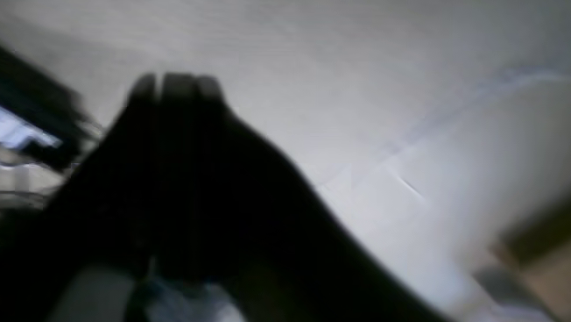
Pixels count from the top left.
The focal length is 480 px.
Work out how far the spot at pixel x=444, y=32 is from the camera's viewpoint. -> 72.7 cm
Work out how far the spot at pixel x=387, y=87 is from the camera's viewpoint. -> 74.2 cm
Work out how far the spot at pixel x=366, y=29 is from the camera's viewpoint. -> 66.9 cm
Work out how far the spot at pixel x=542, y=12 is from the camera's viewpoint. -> 78.2 cm
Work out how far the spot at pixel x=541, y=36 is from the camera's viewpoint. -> 81.0 cm
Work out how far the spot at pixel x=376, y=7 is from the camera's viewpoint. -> 65.6 cm
